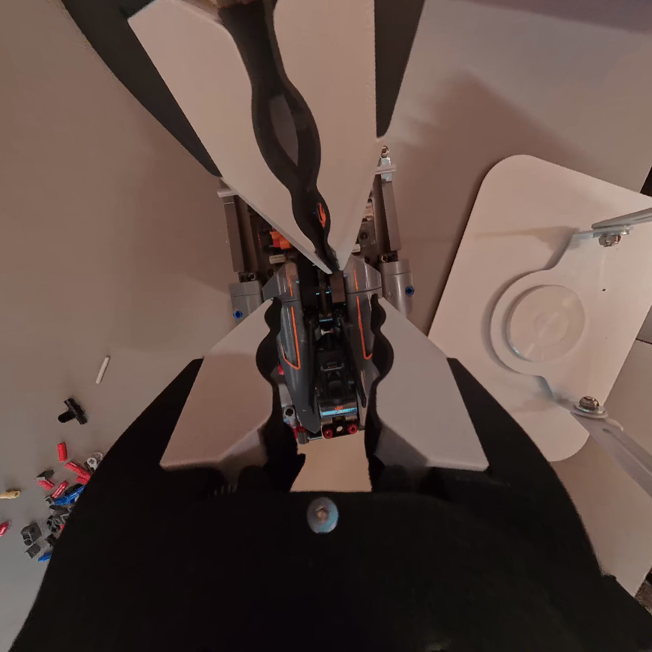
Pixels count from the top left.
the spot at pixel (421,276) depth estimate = 21.9 cm.
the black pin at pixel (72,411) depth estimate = 22.0 cm.
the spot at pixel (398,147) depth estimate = 20.2 cm.
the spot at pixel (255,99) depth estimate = 8.2 cm.
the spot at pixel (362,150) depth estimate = 8.9 cm.
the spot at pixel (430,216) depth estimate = 21.1 cm.
